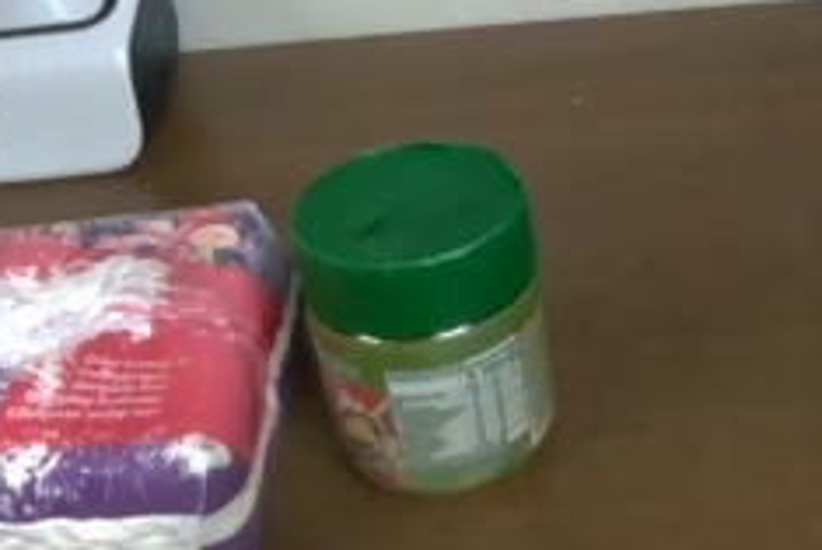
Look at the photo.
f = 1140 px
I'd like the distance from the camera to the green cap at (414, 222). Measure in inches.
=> 12.1in
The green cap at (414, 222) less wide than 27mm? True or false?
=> False
